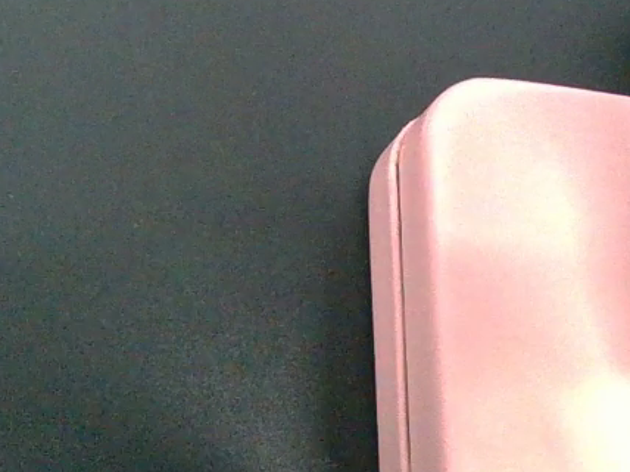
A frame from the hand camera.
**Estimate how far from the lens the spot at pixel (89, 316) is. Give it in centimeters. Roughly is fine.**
11 centimeters

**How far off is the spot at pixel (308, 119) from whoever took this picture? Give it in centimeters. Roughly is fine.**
14 centimeters

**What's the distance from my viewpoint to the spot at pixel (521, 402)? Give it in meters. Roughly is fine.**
0.10 meters

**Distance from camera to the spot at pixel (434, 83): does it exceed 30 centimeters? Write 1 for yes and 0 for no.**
0

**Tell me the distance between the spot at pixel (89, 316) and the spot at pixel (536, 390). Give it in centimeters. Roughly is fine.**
8 centimeters

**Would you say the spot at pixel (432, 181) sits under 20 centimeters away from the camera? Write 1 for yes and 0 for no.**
1

